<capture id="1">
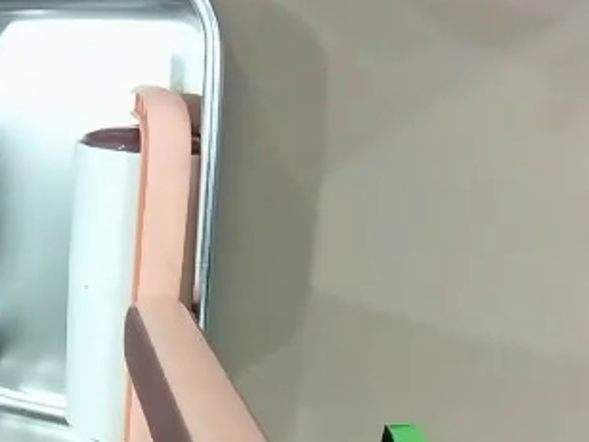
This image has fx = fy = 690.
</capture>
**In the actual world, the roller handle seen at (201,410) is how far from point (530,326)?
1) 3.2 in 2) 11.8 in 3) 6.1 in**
3

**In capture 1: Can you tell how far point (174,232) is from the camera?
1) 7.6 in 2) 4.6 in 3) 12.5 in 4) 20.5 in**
1

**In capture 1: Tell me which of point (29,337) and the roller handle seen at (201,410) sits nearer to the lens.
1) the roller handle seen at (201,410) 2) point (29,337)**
1

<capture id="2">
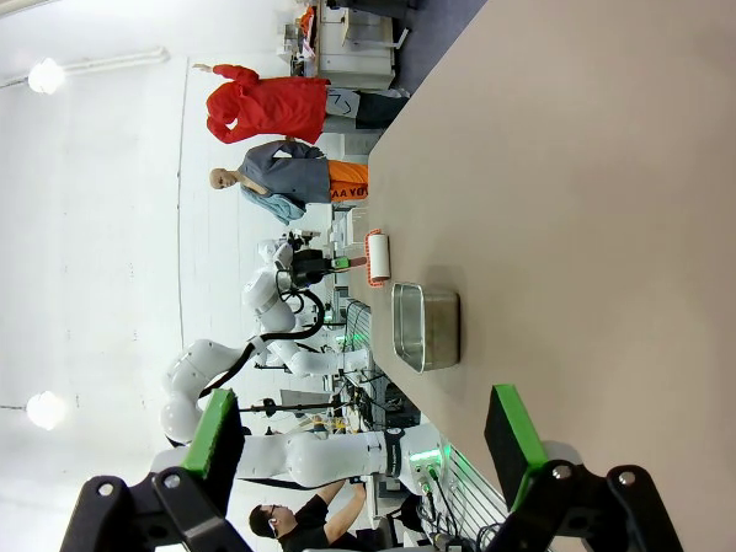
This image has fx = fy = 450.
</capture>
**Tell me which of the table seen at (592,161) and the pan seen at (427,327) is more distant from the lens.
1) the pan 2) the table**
1

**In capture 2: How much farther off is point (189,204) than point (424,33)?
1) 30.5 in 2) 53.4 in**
1

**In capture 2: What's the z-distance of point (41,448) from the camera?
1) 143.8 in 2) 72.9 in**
1

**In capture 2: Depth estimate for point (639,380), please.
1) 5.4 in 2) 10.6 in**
2

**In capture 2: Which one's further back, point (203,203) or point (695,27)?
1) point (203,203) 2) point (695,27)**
1

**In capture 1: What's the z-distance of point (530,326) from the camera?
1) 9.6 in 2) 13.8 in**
1

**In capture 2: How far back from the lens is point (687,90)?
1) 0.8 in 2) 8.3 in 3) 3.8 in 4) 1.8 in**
2

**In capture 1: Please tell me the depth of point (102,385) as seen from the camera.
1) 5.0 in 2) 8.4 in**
2

